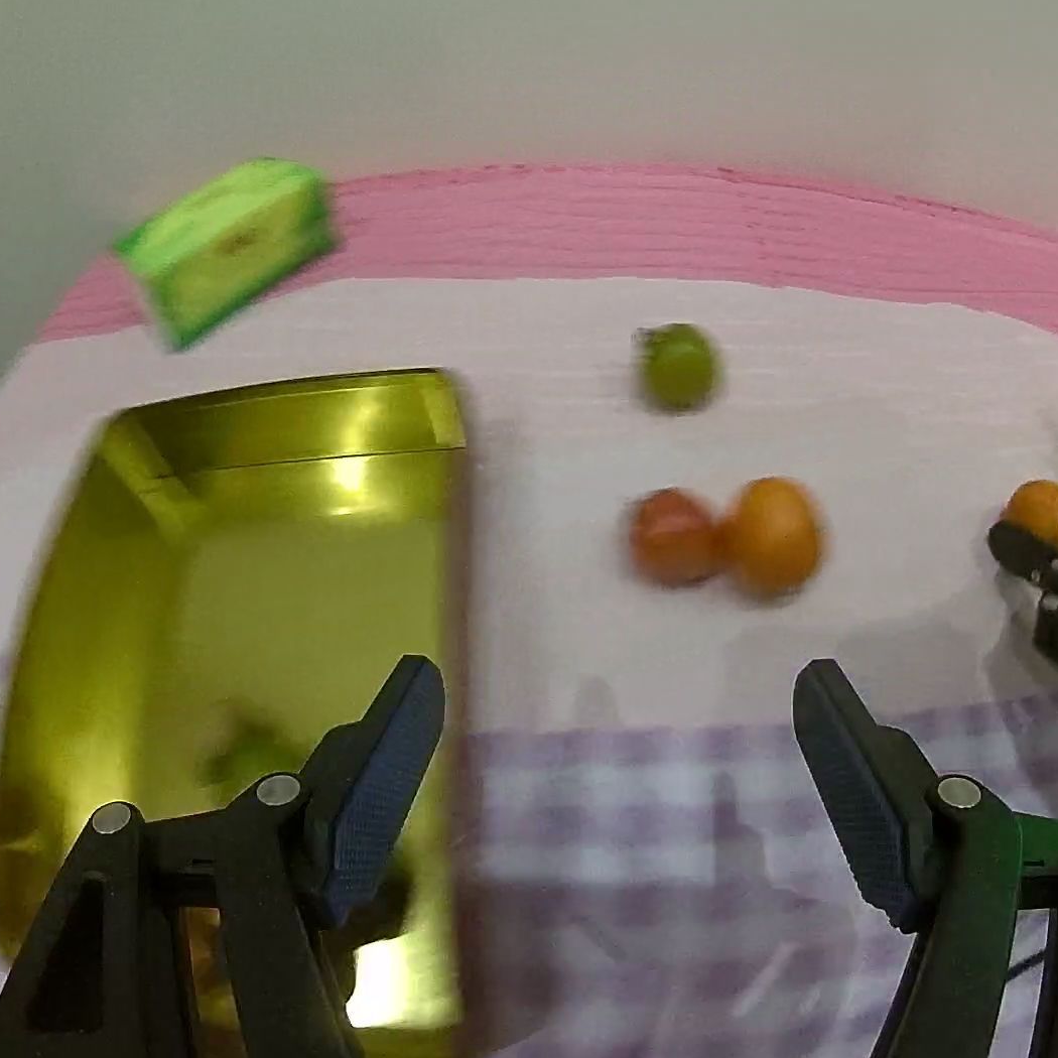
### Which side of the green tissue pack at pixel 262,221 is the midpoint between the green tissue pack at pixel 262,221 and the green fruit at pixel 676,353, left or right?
right

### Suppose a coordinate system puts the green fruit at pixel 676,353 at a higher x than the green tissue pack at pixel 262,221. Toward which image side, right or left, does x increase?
right

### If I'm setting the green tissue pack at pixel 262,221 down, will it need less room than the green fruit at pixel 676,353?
no

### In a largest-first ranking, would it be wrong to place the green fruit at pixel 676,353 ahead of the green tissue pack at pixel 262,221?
yes

